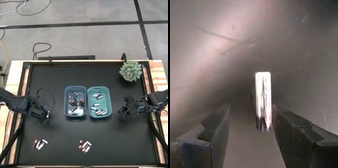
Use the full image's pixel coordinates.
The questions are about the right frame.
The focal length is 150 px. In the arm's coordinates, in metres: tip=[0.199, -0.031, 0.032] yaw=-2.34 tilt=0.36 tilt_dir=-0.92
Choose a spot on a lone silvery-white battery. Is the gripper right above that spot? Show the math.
Lone silvery-white battery: at (263, 100)
Spot straight below the gripper: (246, 106)
Offset right in the picture ≈ 0.014 m
Offset up in the picture ≈ 0.007 m
Picture right, in the arm's axes = (cos(yaw), sin(yaw)) = (cos(-2.34), sin(-2.34)) = (-0.696, -0.718)
Picture up, in the arm's axes = (-sin(yaw), cos(yaw)) = (0.718, -0.696)
Move = offset right × picture right + offset up × picture up = 0.014 × (-0.696, -0.718) + 0.007 × (0.718, -0.696) = (-0.005, -0.015) m
Target = tip + move = (0.199, -0.031) + (-0.005, -0.015) = (0.194, -0.046) m
Distance to move = √((-0.005)² + (-0.015)²) = 0.016 m
Lined up (within 0.02 m)? 0.016 < 0.02, so yes
